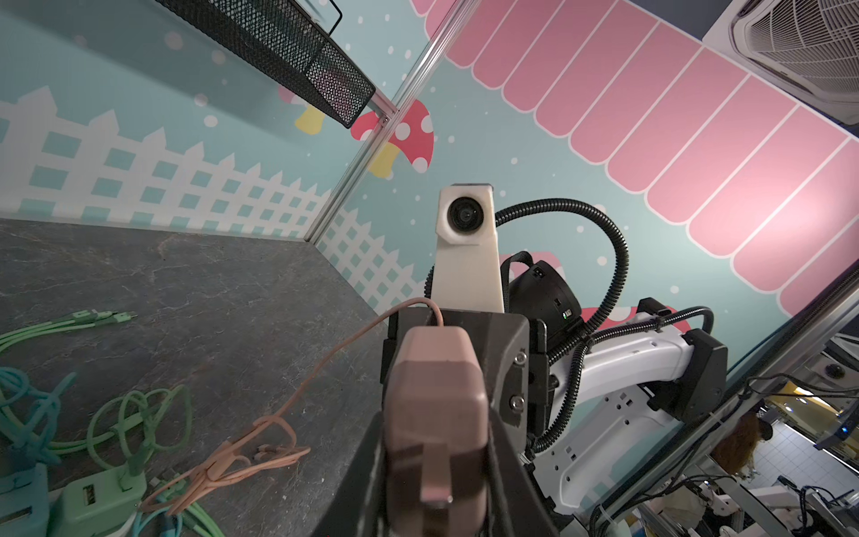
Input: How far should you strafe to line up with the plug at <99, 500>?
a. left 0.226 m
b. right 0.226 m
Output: a.
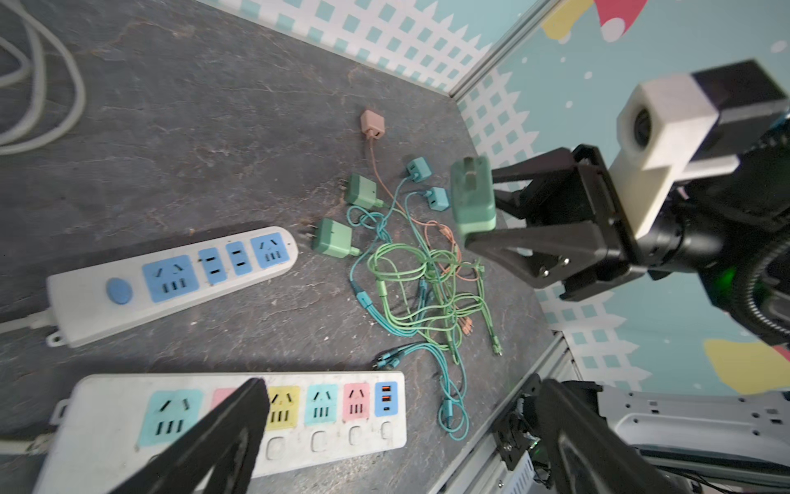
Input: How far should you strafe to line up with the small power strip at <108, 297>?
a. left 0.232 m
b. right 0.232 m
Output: a.
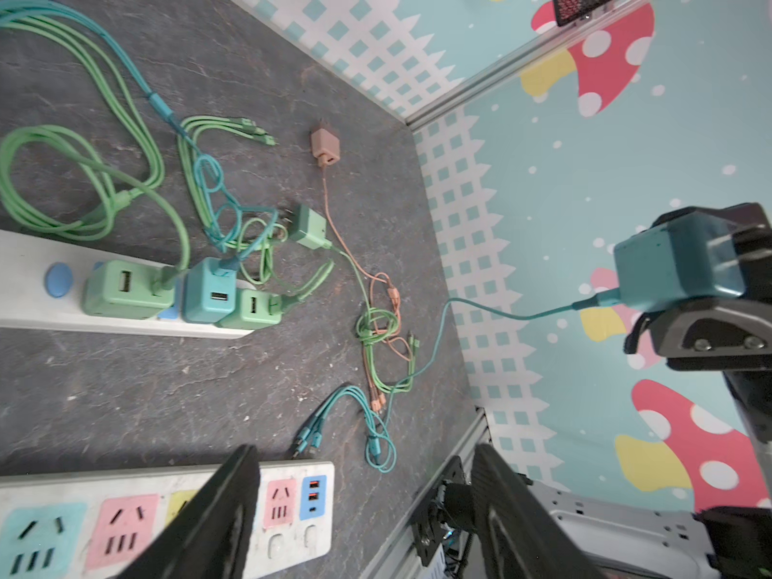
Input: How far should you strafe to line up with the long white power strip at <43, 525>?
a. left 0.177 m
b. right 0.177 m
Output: a.
